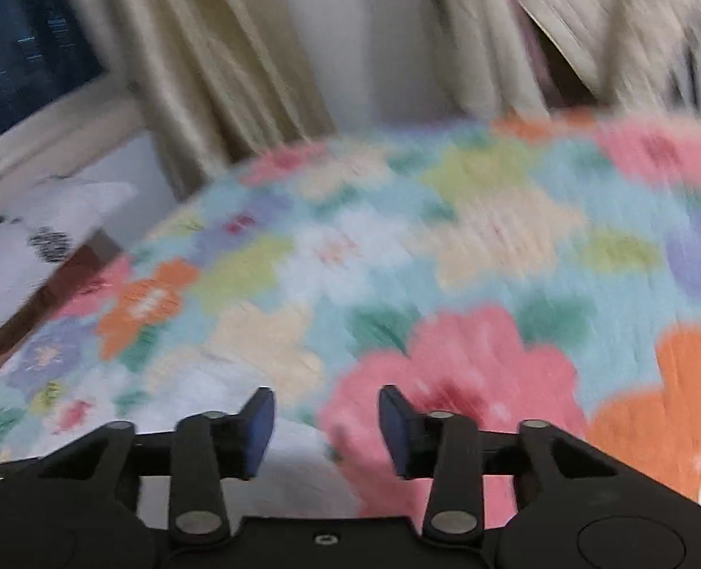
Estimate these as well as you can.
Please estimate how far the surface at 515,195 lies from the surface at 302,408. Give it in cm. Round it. About 27 cm.
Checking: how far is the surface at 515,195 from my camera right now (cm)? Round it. About 38 cm.
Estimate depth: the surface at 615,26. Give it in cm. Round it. About 52 cm.
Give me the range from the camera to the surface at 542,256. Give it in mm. About 298 mm.
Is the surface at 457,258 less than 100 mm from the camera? No.
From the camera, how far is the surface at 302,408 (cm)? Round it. About 27 cm.
